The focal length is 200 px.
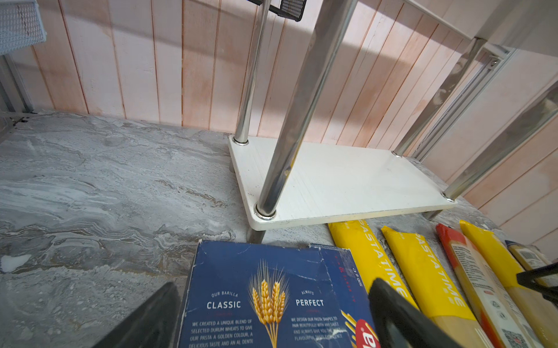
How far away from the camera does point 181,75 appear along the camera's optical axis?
418 millimetres

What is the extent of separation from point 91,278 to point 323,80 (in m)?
0.29

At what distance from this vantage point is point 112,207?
0.27 m

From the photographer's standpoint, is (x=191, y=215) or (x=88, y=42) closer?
(x=191, y=215)

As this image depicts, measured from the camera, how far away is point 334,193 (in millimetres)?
312

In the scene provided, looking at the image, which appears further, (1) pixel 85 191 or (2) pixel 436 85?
(2) pixel 436 85

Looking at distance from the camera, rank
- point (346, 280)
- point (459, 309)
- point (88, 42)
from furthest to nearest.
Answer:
point (88, 42), point (459, 309), point (346, 280)

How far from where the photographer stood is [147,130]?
16.02 inches

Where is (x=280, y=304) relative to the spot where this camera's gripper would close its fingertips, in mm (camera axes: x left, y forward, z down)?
(-4, 75, 54)

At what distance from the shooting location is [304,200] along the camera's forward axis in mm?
282

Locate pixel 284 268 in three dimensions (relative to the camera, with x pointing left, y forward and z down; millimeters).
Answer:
(-10, 196, 86)

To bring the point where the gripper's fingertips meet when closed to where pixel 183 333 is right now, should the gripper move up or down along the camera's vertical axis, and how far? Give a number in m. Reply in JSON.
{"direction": "down", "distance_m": 0.054}

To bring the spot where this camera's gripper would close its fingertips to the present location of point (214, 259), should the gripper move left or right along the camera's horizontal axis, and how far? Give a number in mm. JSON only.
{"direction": "left", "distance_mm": 57}

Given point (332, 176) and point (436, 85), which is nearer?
point (332, 176)

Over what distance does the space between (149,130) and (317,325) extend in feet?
1.44

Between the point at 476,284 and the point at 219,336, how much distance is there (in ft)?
1.38

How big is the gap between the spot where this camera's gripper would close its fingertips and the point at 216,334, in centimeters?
8.6

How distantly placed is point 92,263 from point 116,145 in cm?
21.9

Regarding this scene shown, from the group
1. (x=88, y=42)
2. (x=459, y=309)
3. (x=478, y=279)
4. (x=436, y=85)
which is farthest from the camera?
(x=436, y=85)

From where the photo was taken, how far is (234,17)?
38.5cm

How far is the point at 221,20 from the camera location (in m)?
0.38

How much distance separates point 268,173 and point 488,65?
2.700ft

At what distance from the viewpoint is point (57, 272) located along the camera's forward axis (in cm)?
19.8

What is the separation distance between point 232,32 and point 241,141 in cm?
22.5

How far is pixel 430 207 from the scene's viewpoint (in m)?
0.38

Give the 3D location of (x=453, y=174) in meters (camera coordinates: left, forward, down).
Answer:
(-0.633, 0.690, -0.010)

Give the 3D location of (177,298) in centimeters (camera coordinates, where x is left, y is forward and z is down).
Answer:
(4.4, 8.8, 5.1)
